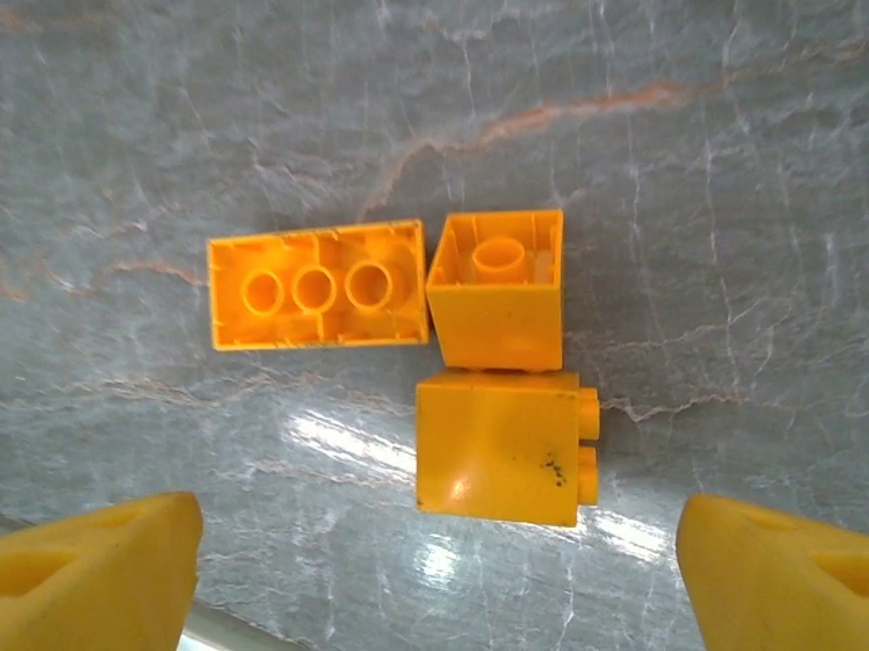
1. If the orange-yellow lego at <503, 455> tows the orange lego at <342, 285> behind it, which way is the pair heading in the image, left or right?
Right
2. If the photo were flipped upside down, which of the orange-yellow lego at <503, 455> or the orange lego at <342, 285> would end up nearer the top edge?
The orange-yellow lego
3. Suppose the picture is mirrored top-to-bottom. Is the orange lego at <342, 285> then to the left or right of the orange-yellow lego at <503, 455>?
Left
